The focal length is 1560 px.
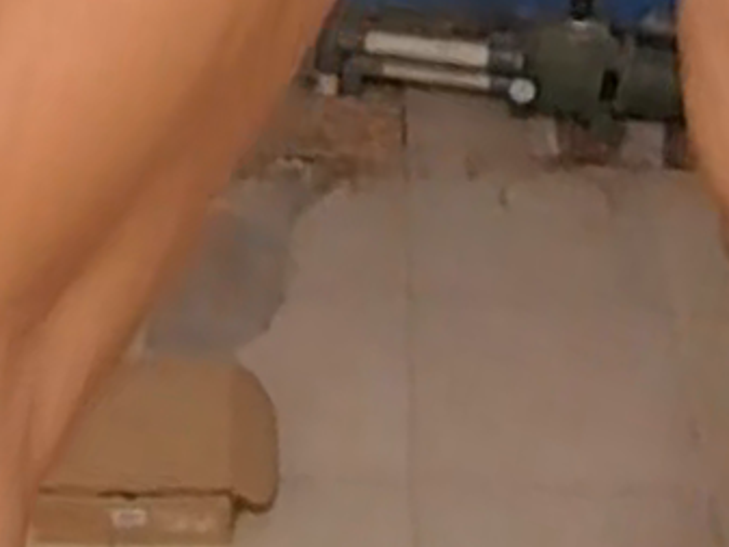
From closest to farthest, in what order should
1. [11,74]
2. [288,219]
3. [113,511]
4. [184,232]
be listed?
[11,74]
[184,232]
[113,511]
[288,219]

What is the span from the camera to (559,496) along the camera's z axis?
2.147 metres

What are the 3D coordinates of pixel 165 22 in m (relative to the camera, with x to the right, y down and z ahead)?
(-0.037, -0.047, 0.290)

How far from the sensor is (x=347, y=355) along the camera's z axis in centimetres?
239.1

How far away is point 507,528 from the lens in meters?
2.108

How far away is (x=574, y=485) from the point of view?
216.0 centimetres

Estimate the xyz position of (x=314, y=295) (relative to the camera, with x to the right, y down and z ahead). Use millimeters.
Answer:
(-81, 35, 2513)

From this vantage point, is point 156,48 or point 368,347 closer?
point 156,48

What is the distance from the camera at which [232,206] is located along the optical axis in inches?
106.07

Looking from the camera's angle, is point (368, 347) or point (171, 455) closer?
point (171, 455)

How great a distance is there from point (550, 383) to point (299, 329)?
407mm

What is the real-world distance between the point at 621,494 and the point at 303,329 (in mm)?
586

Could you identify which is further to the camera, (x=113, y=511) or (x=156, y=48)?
(x=113, y=511)

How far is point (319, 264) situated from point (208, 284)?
0.187 meters

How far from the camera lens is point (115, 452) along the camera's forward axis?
1.979 meters

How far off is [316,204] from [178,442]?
801 mm

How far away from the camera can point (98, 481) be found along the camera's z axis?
6.485 feet

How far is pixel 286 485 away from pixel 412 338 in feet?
1.154

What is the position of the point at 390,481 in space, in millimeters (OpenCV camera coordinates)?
(36, 293, 2193)

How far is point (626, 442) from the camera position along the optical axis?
2198 millimetres

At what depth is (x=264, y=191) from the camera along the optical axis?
9.052 feet

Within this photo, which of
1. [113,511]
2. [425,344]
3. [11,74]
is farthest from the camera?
[425,344]

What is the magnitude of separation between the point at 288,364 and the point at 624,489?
0.555m
